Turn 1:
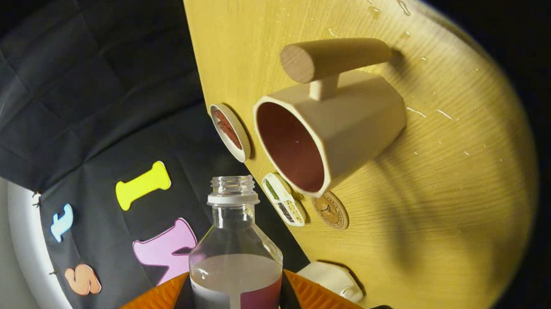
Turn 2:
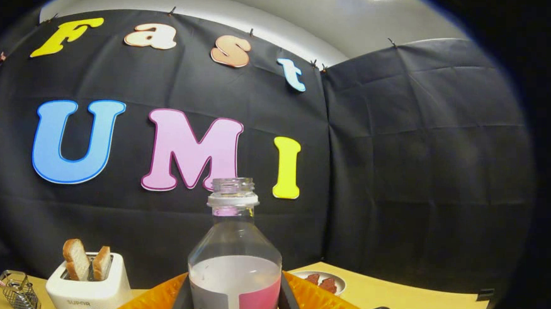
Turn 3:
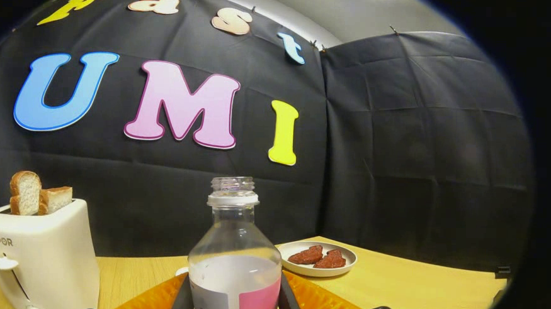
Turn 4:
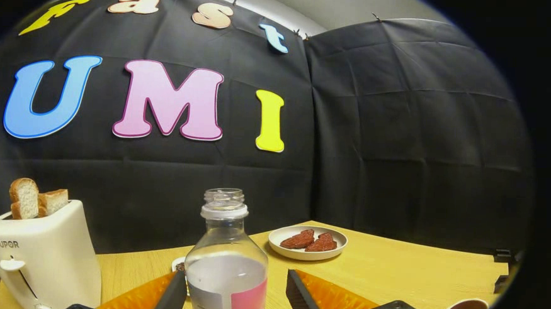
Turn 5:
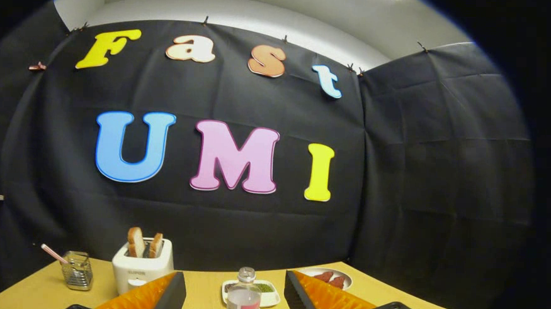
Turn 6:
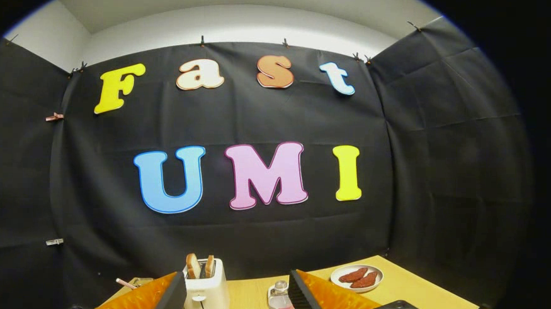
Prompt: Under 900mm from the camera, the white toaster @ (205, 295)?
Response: Yes

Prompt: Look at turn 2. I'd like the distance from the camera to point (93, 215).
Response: 362mm

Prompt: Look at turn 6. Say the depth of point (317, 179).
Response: 937mm

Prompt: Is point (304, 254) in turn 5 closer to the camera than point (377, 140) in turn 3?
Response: Yes

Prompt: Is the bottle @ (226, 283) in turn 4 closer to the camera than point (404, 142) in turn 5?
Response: Yes

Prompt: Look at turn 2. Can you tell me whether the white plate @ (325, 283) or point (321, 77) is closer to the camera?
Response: The white plate @ (325, 283)

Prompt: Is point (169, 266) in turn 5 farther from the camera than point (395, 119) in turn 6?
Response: No

